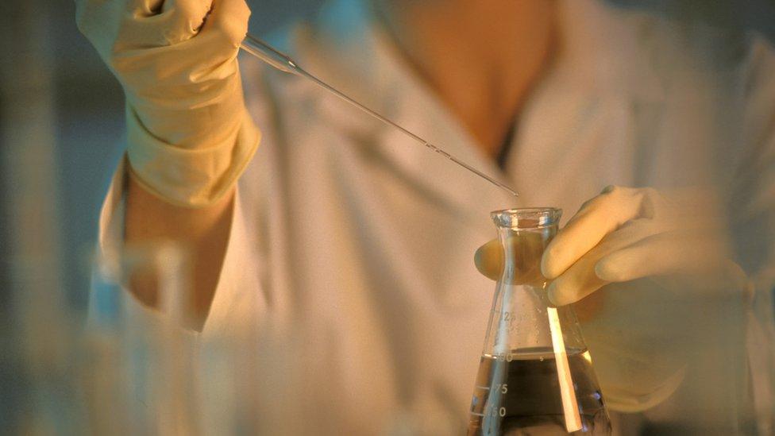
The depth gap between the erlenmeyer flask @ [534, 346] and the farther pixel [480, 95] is 4.8in.
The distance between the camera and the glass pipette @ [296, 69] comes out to 23.5in.
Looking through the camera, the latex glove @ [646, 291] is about 25.7in away.
